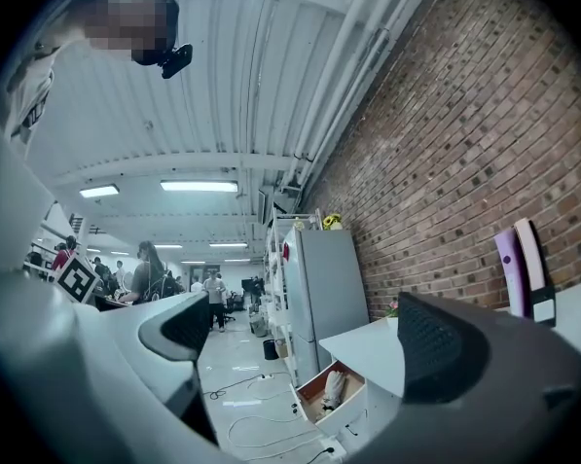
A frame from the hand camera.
Question: So how far away from us is pixel <326, 251> in this picture?
Answer: ~1172 mm

Question: Give the depth of pixel <390, 209> relative to the camera.
Answer: ~925 mm

Question: Is pixel <338, 118> in excess of 800 mm from the lens?
Answer: yes

